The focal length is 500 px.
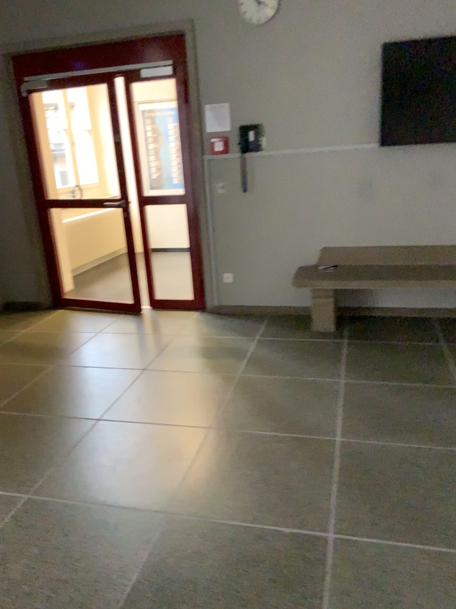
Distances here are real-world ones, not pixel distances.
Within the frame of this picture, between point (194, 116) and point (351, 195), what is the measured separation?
4.84ft

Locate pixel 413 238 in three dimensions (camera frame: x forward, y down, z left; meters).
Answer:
(4.10, -0.49, -1.52)

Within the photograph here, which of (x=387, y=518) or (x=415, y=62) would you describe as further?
(x=415, y=62)

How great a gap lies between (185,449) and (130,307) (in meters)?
2.47

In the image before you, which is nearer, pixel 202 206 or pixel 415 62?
pixel 415 62

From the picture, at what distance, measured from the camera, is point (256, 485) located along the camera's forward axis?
2.27m

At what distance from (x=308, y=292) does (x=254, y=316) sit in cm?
60

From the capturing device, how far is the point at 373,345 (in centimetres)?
373

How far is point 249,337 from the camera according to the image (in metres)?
4.03

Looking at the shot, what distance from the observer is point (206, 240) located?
180 inches

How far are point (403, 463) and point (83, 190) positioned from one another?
386 centimetres

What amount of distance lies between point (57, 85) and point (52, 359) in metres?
2.45

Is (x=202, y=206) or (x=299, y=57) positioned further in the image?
(x=202, y=206)

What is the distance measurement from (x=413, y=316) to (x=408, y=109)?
1.62 m

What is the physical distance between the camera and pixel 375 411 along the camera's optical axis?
2.81 metres

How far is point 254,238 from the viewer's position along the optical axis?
14.6 ft

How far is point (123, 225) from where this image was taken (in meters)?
4.68

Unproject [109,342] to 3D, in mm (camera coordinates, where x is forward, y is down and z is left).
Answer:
(4094, 365, 960)

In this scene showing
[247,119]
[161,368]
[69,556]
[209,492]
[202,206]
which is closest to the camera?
[69,556]

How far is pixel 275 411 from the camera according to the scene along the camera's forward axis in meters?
2.89

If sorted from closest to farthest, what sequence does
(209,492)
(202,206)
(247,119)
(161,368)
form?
(209,492), (161,368), (247,119), (202,206)

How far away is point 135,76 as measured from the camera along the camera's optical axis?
14.2ft

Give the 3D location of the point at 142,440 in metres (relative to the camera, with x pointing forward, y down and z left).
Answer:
(2.69, 0.76, 0.45)
